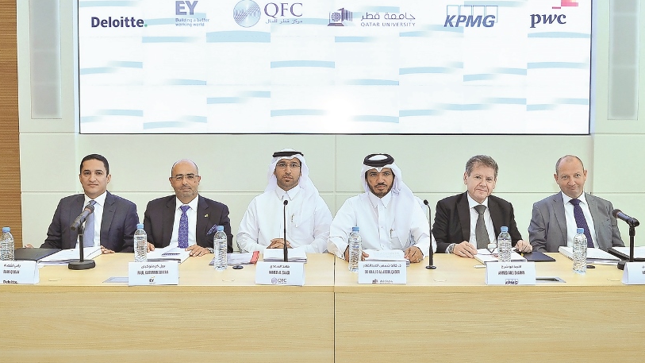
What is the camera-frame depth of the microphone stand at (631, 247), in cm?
260.0
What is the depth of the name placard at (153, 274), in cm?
234.2
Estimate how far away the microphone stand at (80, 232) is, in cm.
269.5
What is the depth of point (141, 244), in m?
2.768
